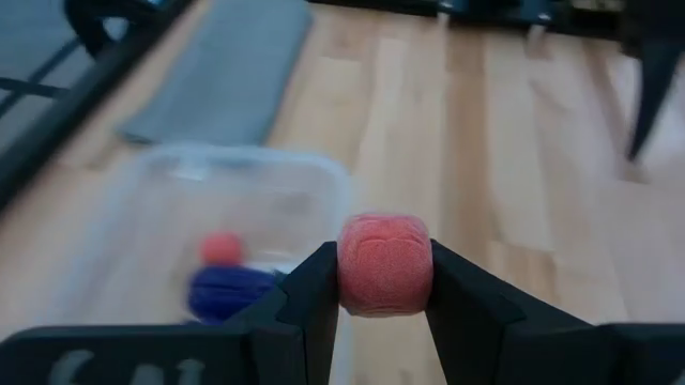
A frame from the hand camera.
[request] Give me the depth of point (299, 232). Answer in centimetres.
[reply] Its depth is about 25.4 cm.
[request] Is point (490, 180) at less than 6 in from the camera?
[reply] Nope.
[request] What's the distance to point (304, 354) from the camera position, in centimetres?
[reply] Depth: 5.9 cm.
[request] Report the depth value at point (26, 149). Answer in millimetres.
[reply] Somewhere near 275 mm.
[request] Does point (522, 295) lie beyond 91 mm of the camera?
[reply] Nope.
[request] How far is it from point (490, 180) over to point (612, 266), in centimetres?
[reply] 10.3 cm or so.
